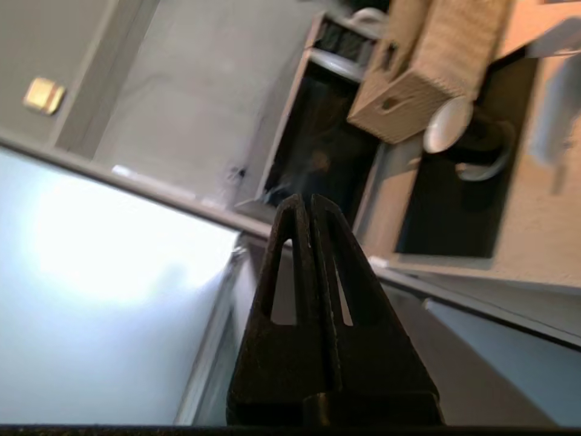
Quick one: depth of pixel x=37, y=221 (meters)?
0.567 meters
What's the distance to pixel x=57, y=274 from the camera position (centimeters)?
57.5 centimeters
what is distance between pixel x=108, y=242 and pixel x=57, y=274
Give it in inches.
3.4 inches
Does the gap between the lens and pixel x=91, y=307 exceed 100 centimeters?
No
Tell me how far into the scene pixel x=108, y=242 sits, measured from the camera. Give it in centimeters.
59.4 centimeters
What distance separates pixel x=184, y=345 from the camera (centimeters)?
62.4 centimeters
